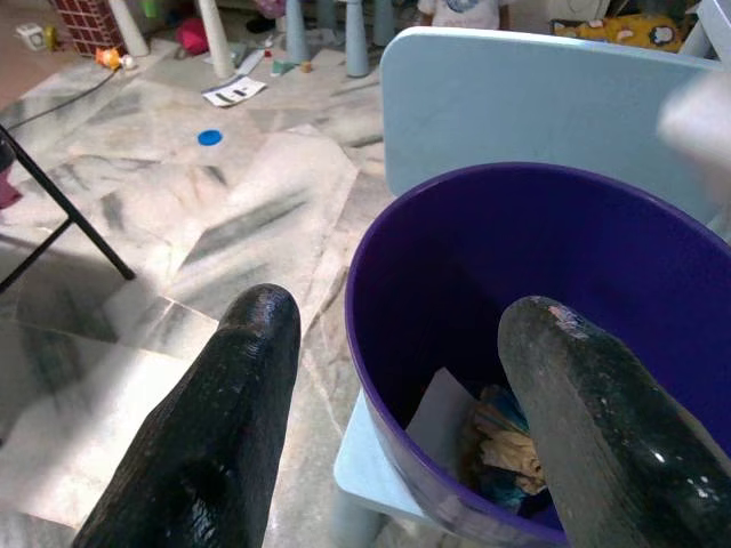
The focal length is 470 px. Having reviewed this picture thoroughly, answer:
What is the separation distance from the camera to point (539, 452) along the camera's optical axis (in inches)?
3.38

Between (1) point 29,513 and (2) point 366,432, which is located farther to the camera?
(1) point 29,513

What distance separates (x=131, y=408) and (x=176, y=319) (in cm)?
19.5

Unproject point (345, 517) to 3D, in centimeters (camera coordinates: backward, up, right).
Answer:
(-60.5, -31.8, -3.3)

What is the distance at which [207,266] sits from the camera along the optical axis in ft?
3.46

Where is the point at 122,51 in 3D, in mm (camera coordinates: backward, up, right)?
(-1648, 795, -885)

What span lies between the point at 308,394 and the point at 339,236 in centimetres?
39.7

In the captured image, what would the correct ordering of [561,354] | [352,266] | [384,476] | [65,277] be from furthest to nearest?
[65,277] > [384,476] > [352,266] > [561,354]

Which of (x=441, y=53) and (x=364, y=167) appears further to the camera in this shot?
(x=364, y=167)

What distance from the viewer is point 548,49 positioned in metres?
0.40

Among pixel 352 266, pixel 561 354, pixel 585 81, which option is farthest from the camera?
pixel 585 81

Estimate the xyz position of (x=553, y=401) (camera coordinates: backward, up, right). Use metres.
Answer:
(-0.079, -0.022, 0.031)

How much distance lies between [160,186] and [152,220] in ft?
0.42

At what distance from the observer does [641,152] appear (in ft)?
1.40

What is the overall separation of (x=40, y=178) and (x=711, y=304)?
1.00 m

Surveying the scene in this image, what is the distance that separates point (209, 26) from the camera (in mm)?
1452

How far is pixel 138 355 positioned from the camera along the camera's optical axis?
92.1cm

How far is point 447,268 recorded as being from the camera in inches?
16.51

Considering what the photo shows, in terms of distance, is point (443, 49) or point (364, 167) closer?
point (443, 49)

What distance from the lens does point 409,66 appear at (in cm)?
44.4

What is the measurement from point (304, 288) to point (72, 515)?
0.56 meters

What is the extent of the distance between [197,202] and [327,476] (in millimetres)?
765

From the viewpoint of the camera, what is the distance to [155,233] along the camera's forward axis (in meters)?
1.12
